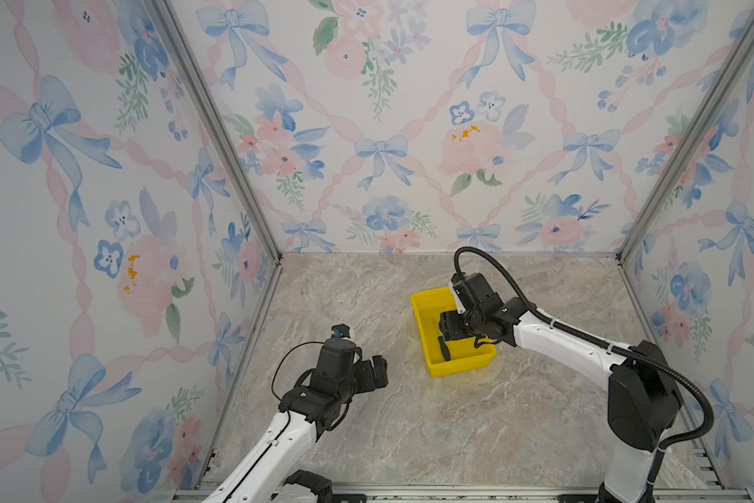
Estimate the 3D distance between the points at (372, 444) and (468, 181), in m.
0.747
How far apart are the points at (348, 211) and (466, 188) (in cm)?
37.0
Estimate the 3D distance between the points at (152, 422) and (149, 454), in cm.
6.3
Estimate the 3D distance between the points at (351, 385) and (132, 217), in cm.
49.2
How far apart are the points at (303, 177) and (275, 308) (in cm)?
39.3
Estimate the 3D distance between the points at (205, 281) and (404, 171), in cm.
58.4
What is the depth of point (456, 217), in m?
1.153
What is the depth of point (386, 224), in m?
1.171
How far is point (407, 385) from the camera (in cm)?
94.0
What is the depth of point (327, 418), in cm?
58.7
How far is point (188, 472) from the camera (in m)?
0.827
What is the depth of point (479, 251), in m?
0.673
